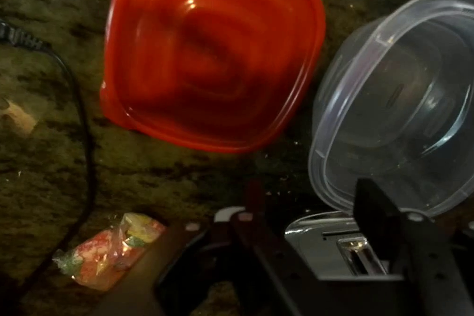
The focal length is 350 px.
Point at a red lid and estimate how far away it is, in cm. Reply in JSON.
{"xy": [213, 74], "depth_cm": 27.4}
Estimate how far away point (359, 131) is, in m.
0.324
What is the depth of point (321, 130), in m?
0.217
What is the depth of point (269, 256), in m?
0.095
